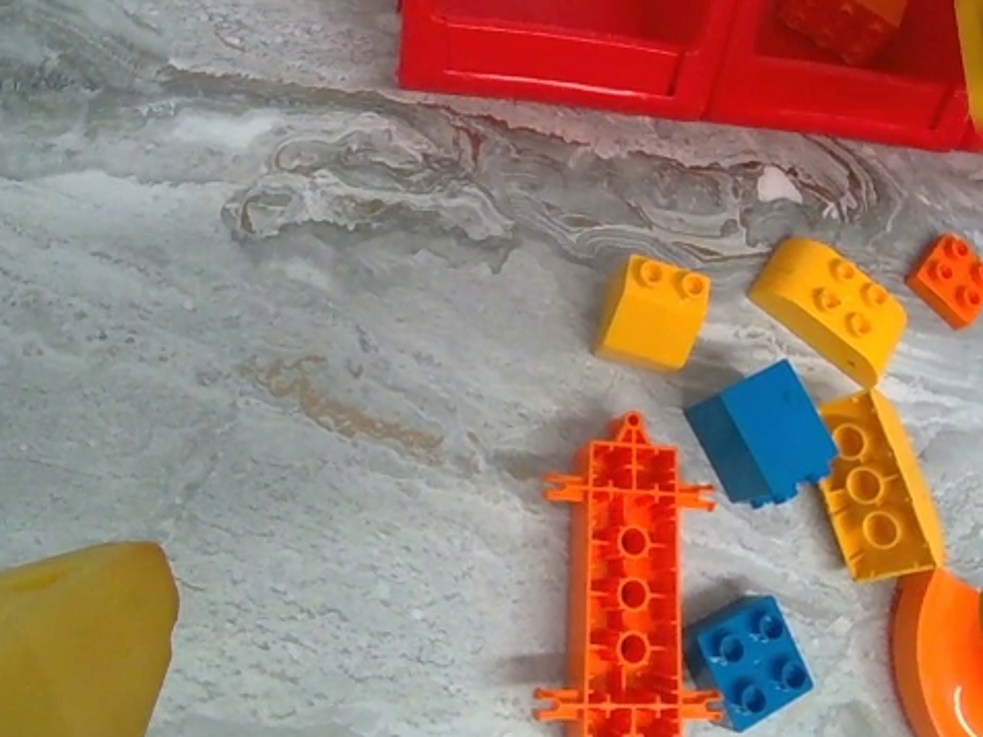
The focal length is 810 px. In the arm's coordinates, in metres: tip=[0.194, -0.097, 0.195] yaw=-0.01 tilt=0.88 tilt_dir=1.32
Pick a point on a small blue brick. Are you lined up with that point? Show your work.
Small blue brick: at (763, 434)
Going straight down, the gripper lands at: (416, 608)
Offset right in the image ≈ 0.111 m
Offset up in the image ≈ 0.055 m
Image right, in the arm's axes = (cos(yaw), sin(yaw)) = (cos(-0.01), sin(-0.01)) = (1.000, -0.010)
Image up, in the arm's axes = (-sin(yaw), cos(yaw)) = (0.010, 1.000)
Move = offset right × image right + offset up × image up = 0.111 × (1.000, -0.010) + 0.055 × (0.010, 1.000) = (0.112, 0.054) m
New position = tip + move = (0.194, -0.097) + (0.112, 0.054) = (0.306, -0.043) m
Length of the move = √(0.112² + 0.054²) = 0.124 m
Lined up (within 0.02 m)? 0.124 ≥ 0.02, so no
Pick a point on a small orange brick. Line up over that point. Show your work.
Small orange brick: at (955, 281)
Going straight down, the gripper lands at: (416, 608)
Offset right in the image ≈ 0.223 m
Offset up in the image ≈ 0.132 m
Image right, in the arm's axes = (cos(yaw), sin(yaw)) = (cos(-0.01), sin(-0.01)) = (1.000, -0.010)
Image up, in the arm's axes = (-sin(yaw), cos(yaw)) = (0.010, 1.000)
Move = offset right × image right + offset up × image up = 0.223 × (1.000, -0.010) + 0.132 × (0.010, 1.000) = (0.224, 0.130) m
New position = tip + move = (0.194, -0.097) + (0.224, 0.130) = (0.418, 0.033) m
Length of the move = √(0.224² + 0.130²) = 0.259 m
Already lined up (within 0.02 m)? 0.259 ≥ 0.02, so no
